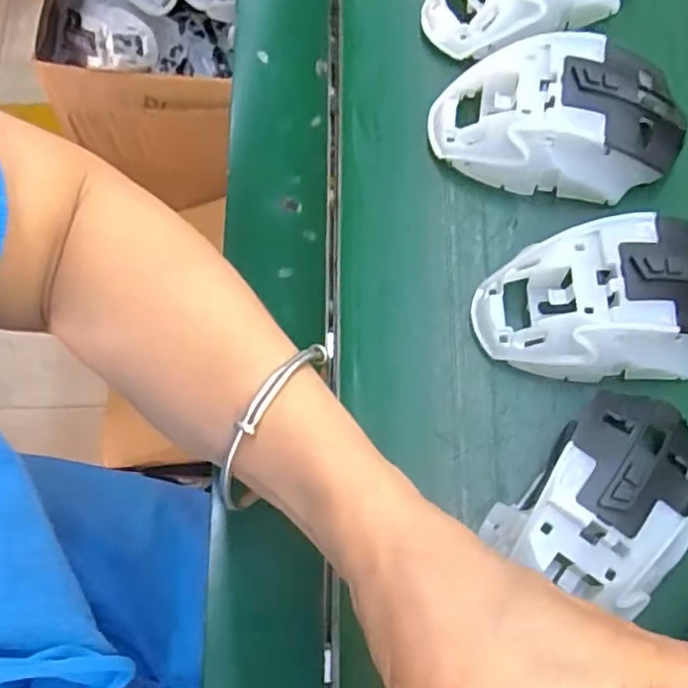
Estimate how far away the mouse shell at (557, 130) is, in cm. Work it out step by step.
Edges: (433, 103), (685, 135)
True size ~ 12.0 cm
Apparent size = sqrt((685 - 433)**2 + (135 - 103)**2) = 254 px
Focal length ~ 650 px
Depth = focal length * true size / apparent size = 650 * 12.0 / 254 = 30.7 cm
